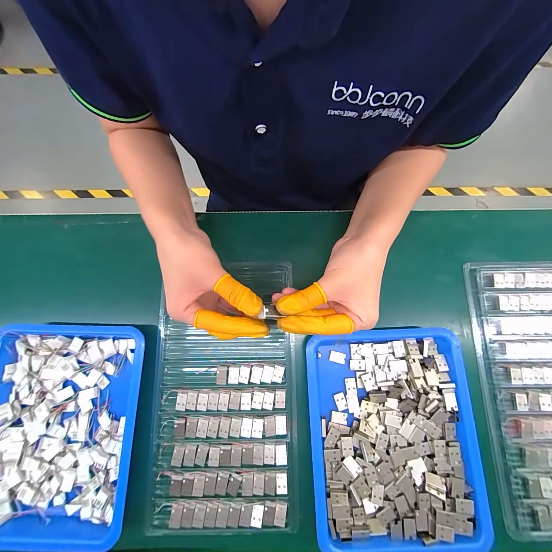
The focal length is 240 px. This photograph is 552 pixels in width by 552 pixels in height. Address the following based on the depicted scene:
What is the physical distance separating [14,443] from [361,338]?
404 mm

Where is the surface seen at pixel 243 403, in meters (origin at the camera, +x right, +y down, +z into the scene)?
(-0.038, 0.147, 0.274)

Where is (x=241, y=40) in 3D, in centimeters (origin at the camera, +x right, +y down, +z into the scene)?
(-2.3, -15.9, 16.0)

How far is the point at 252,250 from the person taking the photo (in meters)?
0.34

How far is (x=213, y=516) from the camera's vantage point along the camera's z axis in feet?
0.83

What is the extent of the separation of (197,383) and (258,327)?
0.443 ft

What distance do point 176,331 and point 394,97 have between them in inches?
12.77

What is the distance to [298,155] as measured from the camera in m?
0.25

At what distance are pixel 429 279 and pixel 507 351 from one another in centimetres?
11.7

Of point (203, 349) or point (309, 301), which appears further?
point (203, 349)

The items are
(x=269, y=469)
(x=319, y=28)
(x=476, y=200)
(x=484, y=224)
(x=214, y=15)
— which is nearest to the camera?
(x=319, y=28)

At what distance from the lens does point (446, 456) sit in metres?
0.25

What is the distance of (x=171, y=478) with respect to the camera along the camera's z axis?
0.26 metres

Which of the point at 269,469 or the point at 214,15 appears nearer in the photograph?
the point at 214,15

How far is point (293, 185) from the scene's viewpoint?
300 millimetres

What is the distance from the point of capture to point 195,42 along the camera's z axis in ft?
0.56

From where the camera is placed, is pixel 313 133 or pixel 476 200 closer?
pixel 313 133

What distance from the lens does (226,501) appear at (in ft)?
0.84

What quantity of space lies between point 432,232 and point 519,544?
0.35 meters

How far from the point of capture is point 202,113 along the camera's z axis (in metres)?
0.23

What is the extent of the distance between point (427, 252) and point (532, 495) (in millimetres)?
282

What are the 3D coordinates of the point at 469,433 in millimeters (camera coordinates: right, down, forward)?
(205, 166, 252)

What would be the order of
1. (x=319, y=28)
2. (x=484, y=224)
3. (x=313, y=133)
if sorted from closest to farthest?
(x=319, y=28), (x=313, y=133), (x=484, y=224)
